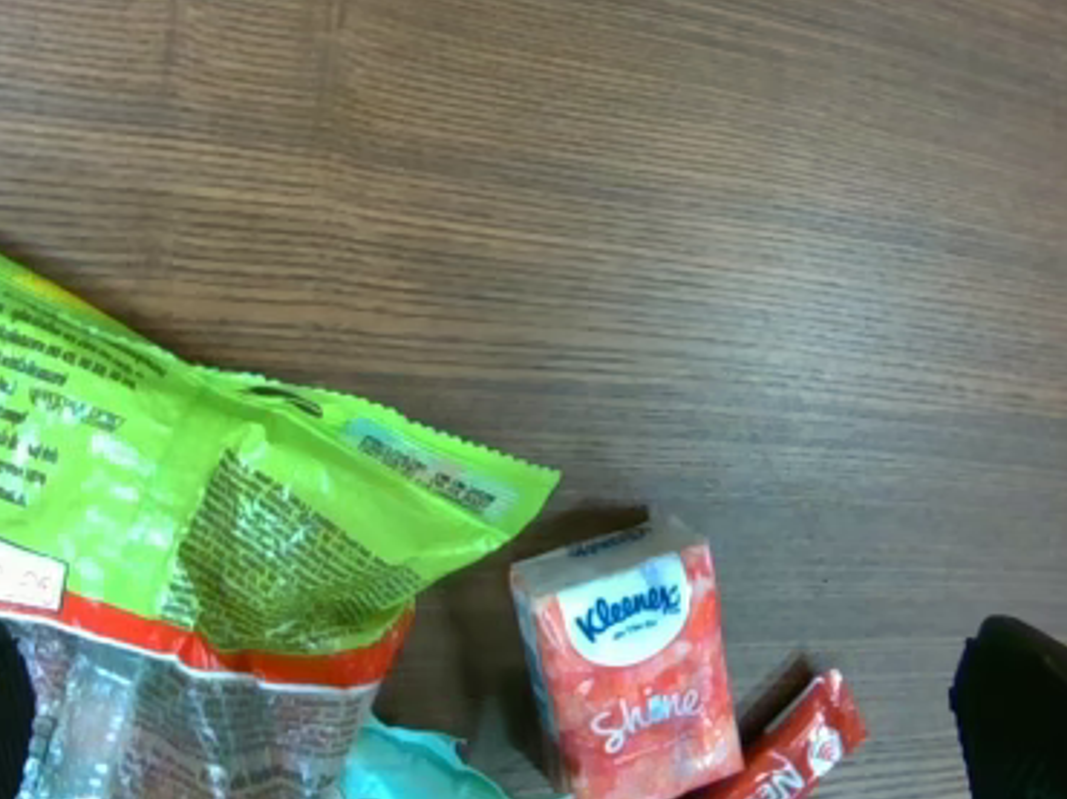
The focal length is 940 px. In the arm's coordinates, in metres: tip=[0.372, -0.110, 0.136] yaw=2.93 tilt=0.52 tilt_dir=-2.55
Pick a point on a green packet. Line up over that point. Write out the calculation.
Green packet: at (197, 511)
Spot straight below the gripper: (301, 454)
Offset right in the image ≈ -0.022 m
Offset up in the image ≈ -0.009 m
Image right, in the arm's axes = (cos(yaw), sin(yaw)) = (cos(2.93), sin(2.93)) = (-0.978, 0.210)
Image up, in the arm's axes = (-sin(yaw), cos(yaw)) = (-0.210, -0.978)
Move = offset right · image right + offset up · image up = -0.022 · (-0.978, 0.210) + (-0.009) · (-0.210, -0.978) = (0.023, 0.004) m
Target = tip + move = (0.372, -0.110) + (0.023, 0.004) = (0.395, -0.106) m
Distance to move = √(0.023² + 0.004²) = 0.023 m
Lined up already (within 0.02 m)? 0.023 ≥ 0.02, so no
